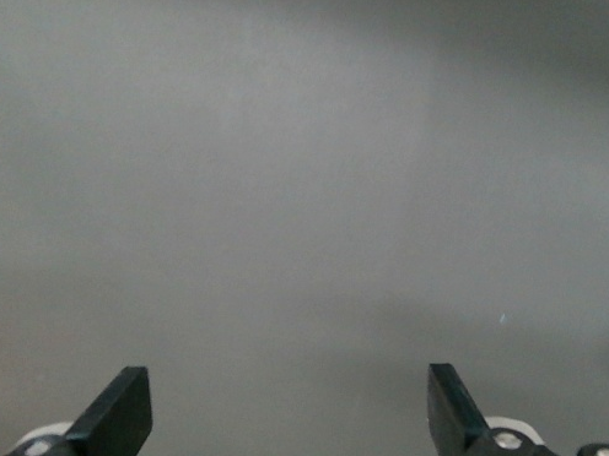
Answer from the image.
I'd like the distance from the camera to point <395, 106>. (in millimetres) Depth: 513 mm.
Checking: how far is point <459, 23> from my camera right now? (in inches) It's about 19.5 in away.
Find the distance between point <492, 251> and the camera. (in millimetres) It's roughly 518 mm from the lens.
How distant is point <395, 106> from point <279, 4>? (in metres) ~0.170 m
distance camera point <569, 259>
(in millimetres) Roughly 510 mm from the viewpoint.
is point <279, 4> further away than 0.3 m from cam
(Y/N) Y.
